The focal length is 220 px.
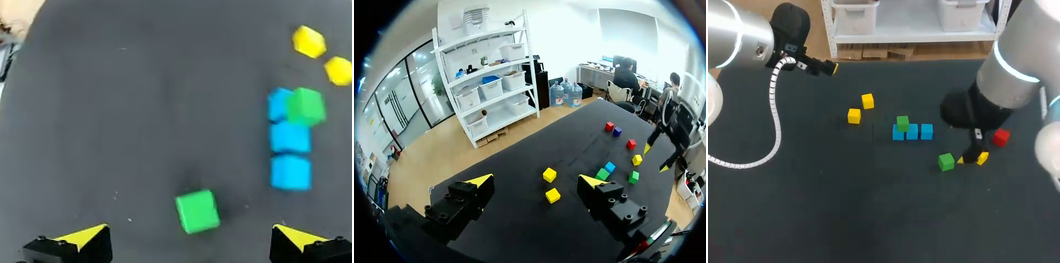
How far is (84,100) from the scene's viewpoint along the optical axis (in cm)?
22.5

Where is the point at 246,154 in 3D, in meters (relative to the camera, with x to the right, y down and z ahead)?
(0.073, 0.024, 0.224)

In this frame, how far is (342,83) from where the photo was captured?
26.3 cm

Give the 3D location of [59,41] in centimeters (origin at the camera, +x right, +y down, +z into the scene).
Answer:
(-15.4, -12.0, 24.5)

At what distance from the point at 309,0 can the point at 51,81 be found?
0.46m

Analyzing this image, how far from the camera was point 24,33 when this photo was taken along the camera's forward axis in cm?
24.6

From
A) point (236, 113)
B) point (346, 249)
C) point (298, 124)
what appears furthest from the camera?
point (236, 113)

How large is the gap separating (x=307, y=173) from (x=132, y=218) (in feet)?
0.59

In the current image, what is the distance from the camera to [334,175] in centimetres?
22.7

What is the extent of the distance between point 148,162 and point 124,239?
79mm

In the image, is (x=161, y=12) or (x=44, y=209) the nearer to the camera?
(x=44, y=209)

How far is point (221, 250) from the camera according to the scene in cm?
19.4

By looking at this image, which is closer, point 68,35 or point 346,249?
point 346,249

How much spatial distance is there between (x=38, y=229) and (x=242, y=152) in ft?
0.76

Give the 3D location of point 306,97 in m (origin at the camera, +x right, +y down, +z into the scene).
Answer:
(0.123, -0.035, 0.184)

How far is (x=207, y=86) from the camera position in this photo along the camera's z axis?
24.2cm

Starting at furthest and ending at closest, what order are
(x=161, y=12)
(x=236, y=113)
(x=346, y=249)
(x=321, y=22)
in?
1. (x=321, y=22)
2. (x=161, y=12)
3. (x=236, y=113)
4. (x=346, y=249)

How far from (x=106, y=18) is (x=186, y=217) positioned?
26.0cm

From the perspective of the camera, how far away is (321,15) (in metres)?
0.32

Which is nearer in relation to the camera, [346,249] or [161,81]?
[346,249]

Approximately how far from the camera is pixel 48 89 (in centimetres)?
22.6

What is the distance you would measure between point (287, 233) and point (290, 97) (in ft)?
0.53

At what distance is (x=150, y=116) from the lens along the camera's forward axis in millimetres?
226
